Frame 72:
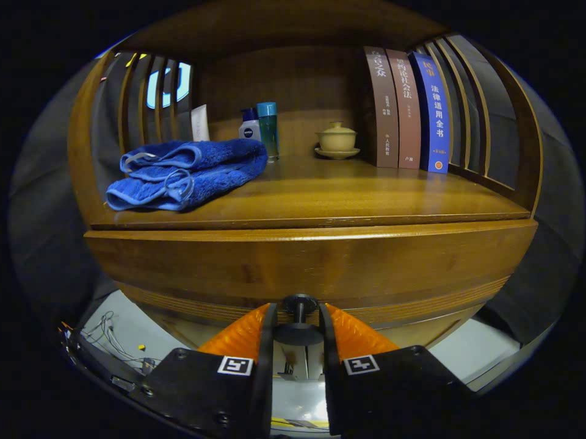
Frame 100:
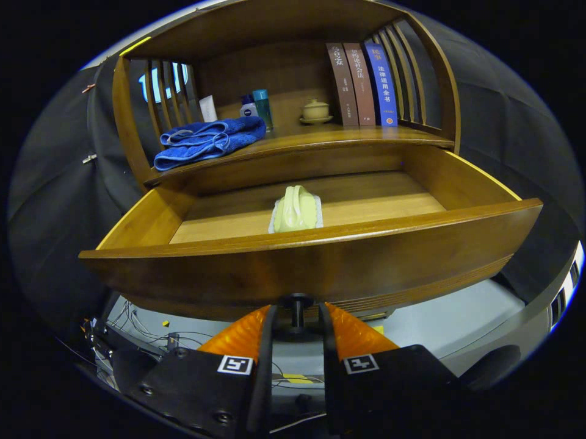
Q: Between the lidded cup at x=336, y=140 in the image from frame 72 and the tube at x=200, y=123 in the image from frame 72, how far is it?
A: Roughly 283 mm.
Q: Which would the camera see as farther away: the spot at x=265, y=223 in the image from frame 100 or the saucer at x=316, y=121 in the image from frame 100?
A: The saucer at x=316, y=121 in the image from frame 100.
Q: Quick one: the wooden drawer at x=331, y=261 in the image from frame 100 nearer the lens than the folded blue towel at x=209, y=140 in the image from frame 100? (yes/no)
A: Yes.
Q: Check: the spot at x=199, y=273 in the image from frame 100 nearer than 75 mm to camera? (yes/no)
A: No.
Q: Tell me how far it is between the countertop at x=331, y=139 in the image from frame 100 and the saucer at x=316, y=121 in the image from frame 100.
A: Roughly 230 mm.
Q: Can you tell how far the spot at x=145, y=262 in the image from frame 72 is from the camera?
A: Roughly 131 mm.
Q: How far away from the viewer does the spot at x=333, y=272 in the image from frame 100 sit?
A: Roughly 116 mm.
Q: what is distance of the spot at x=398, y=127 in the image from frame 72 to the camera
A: Roughly 244 mm.
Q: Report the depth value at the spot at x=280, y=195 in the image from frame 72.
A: Roughly 177 mm.
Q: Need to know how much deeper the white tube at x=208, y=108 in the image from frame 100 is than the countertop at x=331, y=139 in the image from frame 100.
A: Roughly 167 mm.
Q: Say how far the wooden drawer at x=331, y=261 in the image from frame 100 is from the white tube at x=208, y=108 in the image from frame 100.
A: Roughly 555 mm.
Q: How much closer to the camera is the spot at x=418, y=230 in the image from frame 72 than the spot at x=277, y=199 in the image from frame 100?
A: 259 mm.
